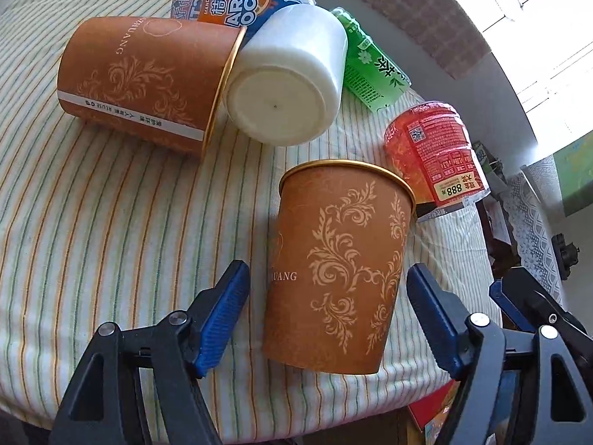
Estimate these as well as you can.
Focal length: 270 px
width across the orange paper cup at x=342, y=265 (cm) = 5.4
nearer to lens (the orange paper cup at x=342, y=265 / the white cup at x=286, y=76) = orange paper cup
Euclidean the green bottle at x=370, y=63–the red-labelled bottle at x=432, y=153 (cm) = 11.2
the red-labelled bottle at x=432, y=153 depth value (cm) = 20.8
